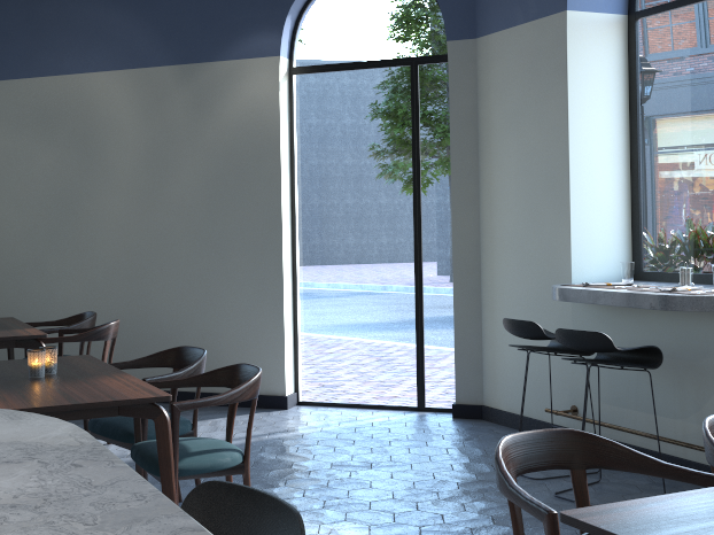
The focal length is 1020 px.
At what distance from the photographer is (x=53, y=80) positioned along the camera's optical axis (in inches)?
325

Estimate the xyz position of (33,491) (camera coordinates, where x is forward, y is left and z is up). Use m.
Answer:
(1.11, 0.36, -0.25)

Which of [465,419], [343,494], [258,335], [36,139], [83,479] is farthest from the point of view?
[36,139]

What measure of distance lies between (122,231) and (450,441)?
10.6ft

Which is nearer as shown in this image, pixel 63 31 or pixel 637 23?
pixel 637 23

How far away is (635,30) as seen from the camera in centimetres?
649

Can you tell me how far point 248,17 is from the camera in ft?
25.3

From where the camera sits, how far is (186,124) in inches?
311

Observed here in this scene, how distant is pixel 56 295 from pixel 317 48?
2968 mm

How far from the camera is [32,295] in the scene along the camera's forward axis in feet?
27.6

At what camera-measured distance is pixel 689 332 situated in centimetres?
556

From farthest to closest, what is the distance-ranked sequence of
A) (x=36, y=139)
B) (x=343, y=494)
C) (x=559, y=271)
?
(x=36, y=139) > (x=559, y=271) > (x=343, y=494)

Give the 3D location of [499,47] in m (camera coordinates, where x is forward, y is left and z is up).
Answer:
(6.94, -0.97, 1.49)

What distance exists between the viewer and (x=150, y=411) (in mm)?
3858

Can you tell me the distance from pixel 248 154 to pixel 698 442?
12.7 feet

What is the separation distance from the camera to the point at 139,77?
8.01 metres

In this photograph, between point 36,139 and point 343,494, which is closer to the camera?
point 343,494

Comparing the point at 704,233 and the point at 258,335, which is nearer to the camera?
the point at 704,233

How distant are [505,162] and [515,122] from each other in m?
0.29

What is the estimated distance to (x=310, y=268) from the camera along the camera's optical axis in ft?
25.8

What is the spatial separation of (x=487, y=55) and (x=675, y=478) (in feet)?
15.4

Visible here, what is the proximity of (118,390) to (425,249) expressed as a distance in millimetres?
3947

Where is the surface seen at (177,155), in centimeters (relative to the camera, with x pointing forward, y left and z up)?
(794, 142, 88)
